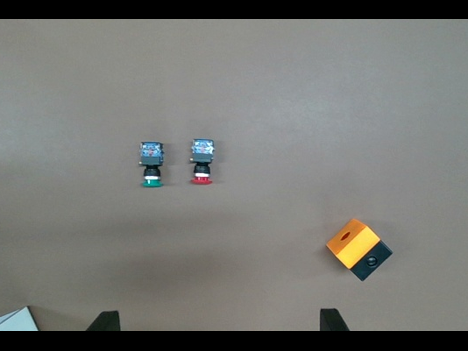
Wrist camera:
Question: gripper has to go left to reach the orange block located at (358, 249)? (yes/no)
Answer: no

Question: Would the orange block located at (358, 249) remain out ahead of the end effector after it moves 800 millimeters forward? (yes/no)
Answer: no

